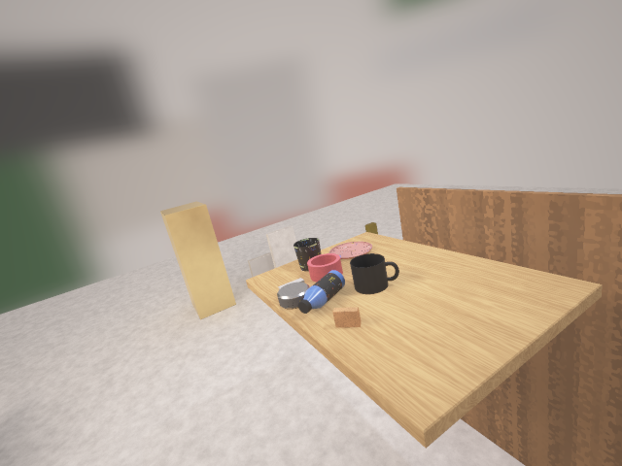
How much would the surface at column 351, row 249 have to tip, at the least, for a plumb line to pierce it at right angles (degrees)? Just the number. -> 2
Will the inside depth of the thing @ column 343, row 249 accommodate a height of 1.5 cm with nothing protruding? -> No
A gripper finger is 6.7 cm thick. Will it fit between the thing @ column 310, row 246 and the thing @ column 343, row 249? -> No
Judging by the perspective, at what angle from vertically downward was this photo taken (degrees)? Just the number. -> 74
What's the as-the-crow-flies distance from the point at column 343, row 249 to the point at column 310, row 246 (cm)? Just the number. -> 17.8
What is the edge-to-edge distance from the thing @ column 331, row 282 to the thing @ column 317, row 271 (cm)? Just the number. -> 3.7
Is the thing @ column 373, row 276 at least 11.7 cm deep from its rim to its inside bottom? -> No
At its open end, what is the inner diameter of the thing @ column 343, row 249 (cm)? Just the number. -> 14.0
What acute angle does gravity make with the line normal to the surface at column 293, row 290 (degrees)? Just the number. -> 1
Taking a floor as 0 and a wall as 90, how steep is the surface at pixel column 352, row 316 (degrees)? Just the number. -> 89
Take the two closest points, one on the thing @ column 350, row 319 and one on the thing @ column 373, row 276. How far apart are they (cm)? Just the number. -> 12.0
